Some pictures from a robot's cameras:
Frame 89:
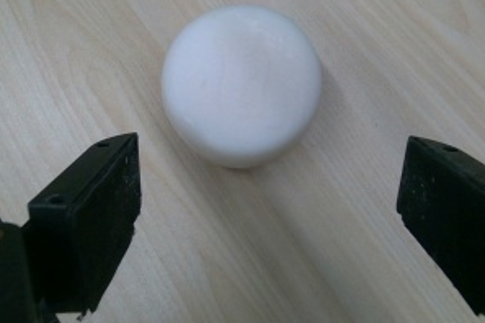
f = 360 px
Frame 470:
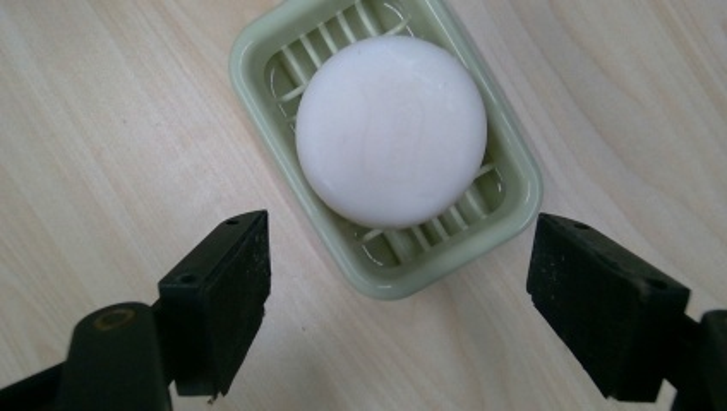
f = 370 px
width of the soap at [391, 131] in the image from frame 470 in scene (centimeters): 6
